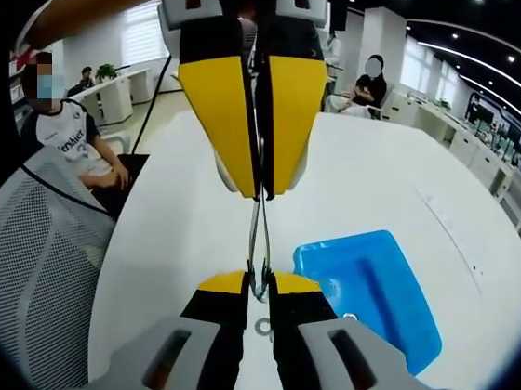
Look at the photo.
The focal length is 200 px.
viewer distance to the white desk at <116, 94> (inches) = 90.4
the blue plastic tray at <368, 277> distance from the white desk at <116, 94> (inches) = 142.0
